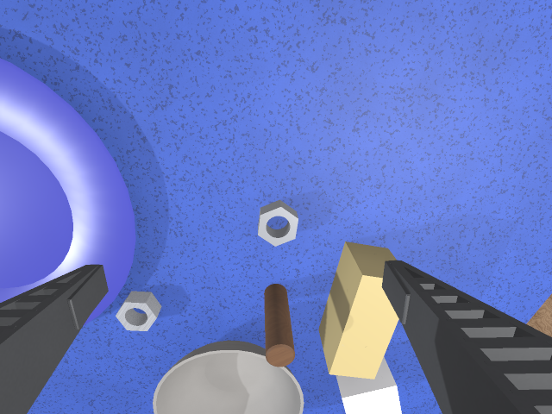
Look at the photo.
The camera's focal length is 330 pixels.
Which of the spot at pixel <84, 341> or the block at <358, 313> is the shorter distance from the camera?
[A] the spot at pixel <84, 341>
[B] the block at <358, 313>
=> B
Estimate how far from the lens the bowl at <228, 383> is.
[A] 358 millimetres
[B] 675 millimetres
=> A
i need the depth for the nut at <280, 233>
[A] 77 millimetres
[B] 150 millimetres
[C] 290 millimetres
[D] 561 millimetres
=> C
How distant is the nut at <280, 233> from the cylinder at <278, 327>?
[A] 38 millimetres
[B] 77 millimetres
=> B
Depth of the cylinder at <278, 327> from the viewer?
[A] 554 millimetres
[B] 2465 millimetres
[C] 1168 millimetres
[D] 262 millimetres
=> D
